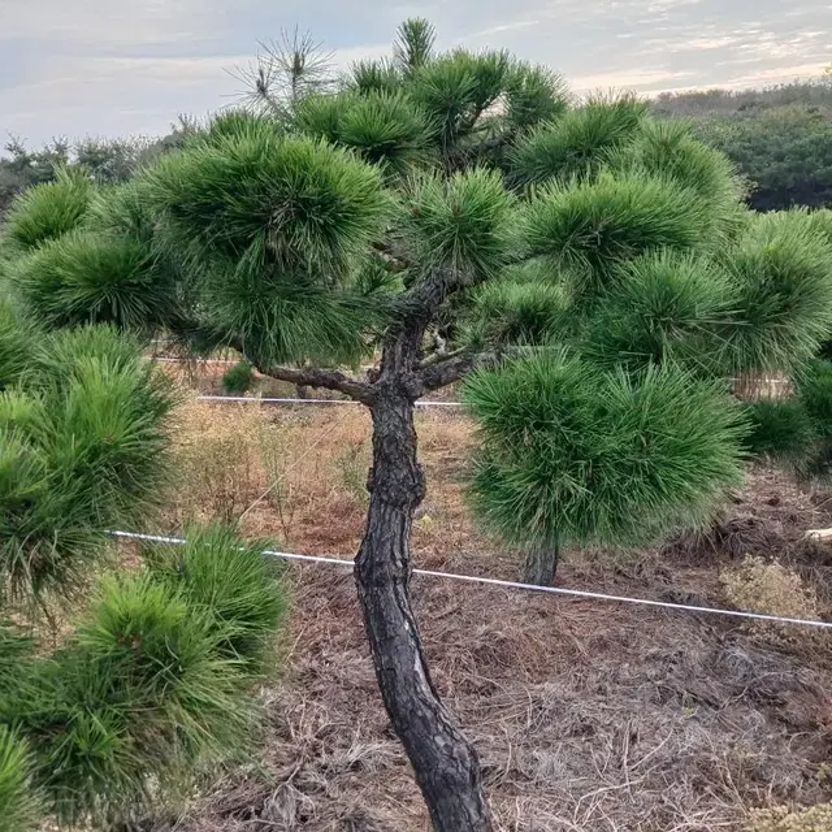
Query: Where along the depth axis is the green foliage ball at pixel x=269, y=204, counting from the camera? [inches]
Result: 107.8 in.
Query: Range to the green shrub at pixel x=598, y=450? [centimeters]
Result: 268.1 cm.
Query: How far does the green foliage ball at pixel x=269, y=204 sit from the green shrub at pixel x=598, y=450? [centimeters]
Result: 86.8 cm.
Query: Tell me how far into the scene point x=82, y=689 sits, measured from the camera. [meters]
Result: 2.295 m.
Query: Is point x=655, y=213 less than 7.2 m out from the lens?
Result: Yes.
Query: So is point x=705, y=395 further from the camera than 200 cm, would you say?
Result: Yes.
